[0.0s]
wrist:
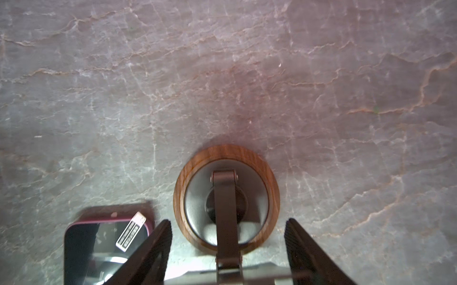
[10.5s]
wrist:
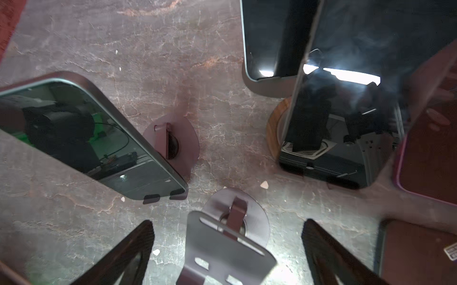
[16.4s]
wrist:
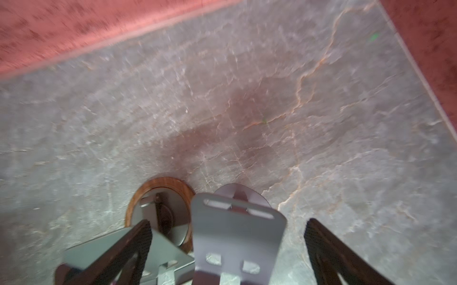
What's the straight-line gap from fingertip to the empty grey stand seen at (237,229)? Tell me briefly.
The empty grey stand seen at (237,229) is 0.5in away.
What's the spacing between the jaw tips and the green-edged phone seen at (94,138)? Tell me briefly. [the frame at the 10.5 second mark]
About 4.0in from the green-edged phone seen at (94,138).
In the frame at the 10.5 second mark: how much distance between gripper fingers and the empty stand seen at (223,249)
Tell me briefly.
Close to 0.7in.
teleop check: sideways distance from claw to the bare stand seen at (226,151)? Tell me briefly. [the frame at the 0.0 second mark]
It comes to 0.1in to the right.
